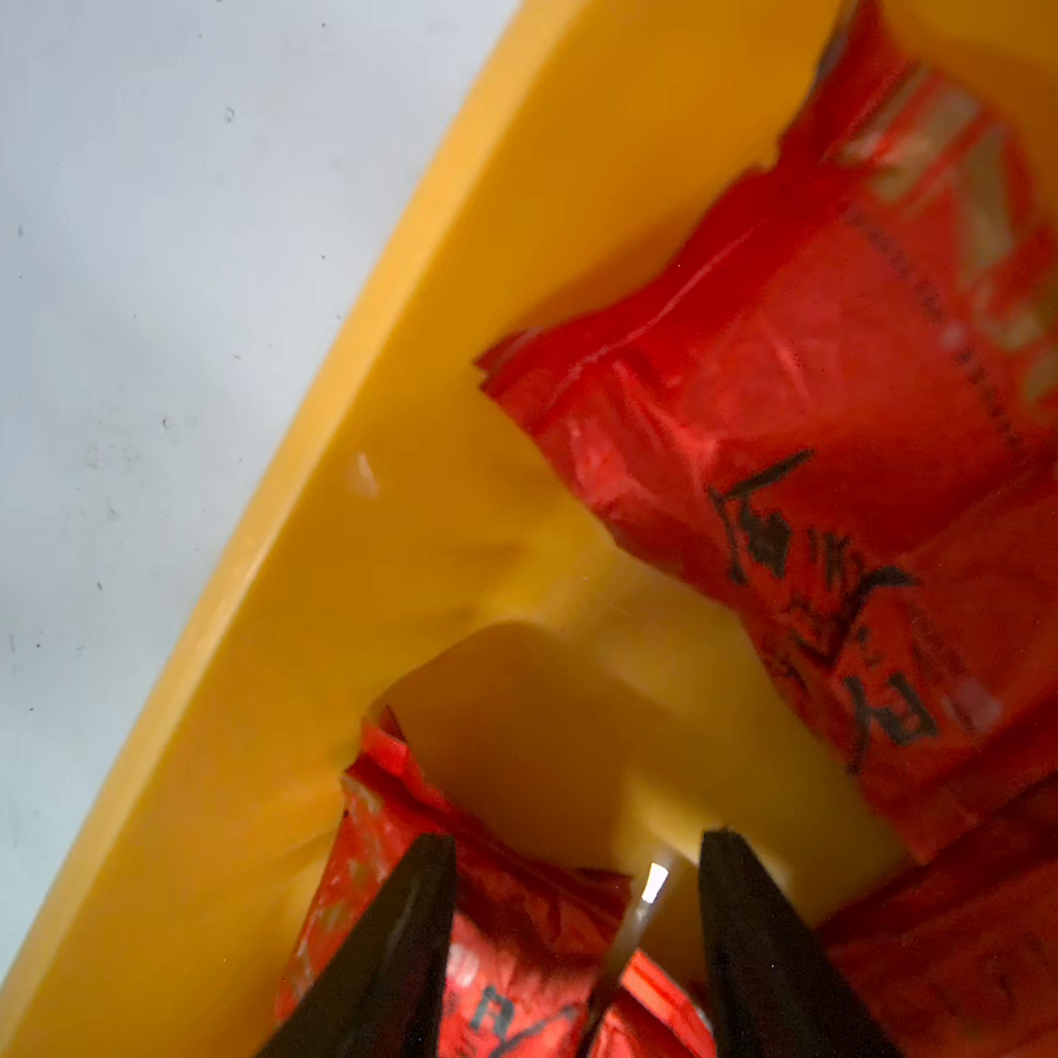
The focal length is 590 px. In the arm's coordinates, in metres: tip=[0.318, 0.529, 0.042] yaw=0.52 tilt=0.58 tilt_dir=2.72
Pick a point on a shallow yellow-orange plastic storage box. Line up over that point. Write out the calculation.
Shallow yellow-orange plastic storage box: pixel (560, 659)
Spot straight below the gripper: (616, 799)
Gap right in the picture ≈ -0.011 m
Gap up in the picture ≈ 0.026 m
Picture right, in the arm's axes = (cos(yaw), sin(yaw)) = (cos(0.52), sin(0.52)) = (0.868, 0.497)
Picture up, in the arm's axes = (-sin(yaw), cos(yaw)) = (-0.497, 0.868)
Move = gap right × picture right + gap up × picture up = -0.011 × (0.868, 0.497) + 0.026 × (-0.497, 0.868) = (-0.022, 0.017) m
New position = tip + move = (0.318, 0.529) + (-0.022, 0.017) = (0.296, 0.546) m
Length of the move = √((-0.022)² + 0.017²) = 0.028 m
Lined up to begin with (within 0.02 m)? 0.028 ≥ 0.02, so no
